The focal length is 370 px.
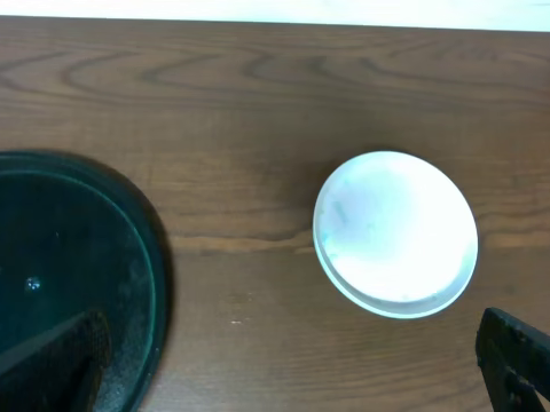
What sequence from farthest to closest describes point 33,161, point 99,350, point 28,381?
point 33,161 > point 99,350 > point 28,381

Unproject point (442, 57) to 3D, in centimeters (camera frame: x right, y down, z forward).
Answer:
(24.8, -21.9, 53.7)

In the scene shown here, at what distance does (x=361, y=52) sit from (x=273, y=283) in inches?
14.03

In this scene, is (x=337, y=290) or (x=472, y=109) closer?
(x=337, y=290)

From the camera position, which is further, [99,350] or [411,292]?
[411,292]

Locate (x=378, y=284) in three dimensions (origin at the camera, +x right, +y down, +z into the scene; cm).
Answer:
(11.1, 8.4, 39.5)

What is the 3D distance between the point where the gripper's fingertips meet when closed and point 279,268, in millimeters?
316

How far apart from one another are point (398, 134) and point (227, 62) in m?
0.25

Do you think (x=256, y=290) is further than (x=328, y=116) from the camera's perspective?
No

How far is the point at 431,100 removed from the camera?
0.51 meters

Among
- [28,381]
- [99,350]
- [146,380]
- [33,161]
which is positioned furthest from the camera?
[33,161]

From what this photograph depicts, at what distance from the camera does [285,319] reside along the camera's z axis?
390mm

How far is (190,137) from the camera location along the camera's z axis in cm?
46.5

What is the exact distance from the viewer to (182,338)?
1.240 ft

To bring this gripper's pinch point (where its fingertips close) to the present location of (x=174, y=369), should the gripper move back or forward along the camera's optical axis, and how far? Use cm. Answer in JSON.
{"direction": "forward", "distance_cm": 27.2}

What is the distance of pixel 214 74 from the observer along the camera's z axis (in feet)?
1.65

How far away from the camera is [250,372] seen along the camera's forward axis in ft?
1.21

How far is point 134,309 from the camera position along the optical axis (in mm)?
381

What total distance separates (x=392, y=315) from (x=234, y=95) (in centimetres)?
33.1

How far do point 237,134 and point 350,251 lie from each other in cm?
20.0

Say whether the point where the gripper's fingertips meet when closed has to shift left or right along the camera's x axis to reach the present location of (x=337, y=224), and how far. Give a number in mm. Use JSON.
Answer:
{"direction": "right", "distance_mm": 67}

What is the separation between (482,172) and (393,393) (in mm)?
293

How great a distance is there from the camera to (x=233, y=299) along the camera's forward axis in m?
0.40

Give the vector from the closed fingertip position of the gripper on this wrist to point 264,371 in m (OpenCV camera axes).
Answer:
(-0.013, 0.130, 0.275)

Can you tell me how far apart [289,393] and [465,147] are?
37.2 cm

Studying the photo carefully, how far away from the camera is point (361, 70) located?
20.45 inches

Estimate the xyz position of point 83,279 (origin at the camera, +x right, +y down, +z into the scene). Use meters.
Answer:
(-0.198, 0.077, 0.390)
